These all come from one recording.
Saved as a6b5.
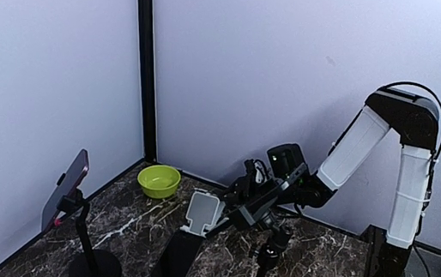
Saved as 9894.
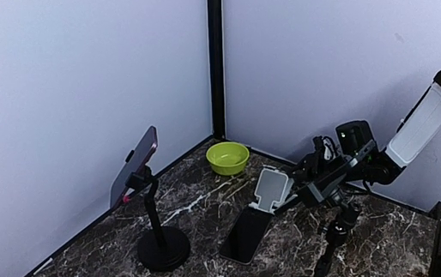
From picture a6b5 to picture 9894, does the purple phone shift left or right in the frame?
right
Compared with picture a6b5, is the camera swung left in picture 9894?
yes
